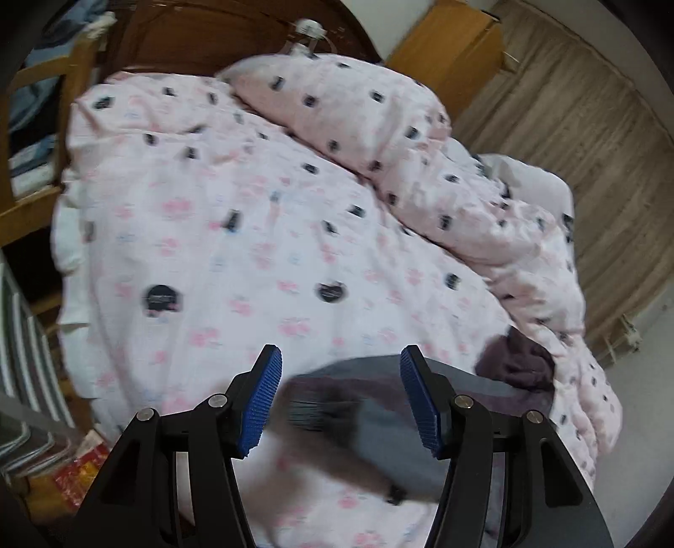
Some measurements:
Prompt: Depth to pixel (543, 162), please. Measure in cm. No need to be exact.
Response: 136 cm

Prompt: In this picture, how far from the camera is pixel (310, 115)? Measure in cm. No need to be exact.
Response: 47 cm

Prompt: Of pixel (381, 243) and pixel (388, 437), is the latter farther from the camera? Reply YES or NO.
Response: NO

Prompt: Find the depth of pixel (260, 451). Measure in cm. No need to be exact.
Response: 14 cm

